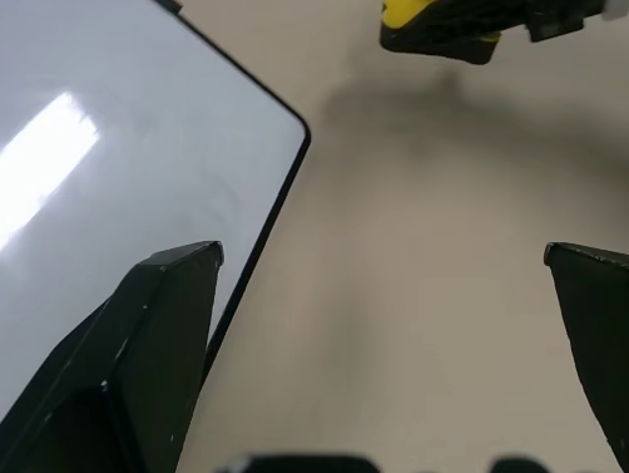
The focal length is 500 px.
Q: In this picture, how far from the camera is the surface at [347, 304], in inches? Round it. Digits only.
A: 9
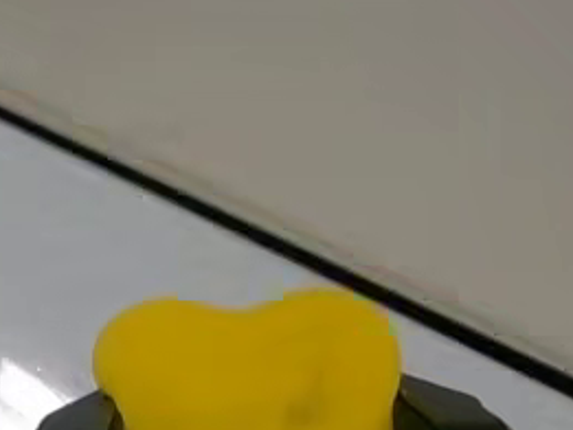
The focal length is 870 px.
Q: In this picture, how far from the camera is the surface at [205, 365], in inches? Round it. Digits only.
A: 4
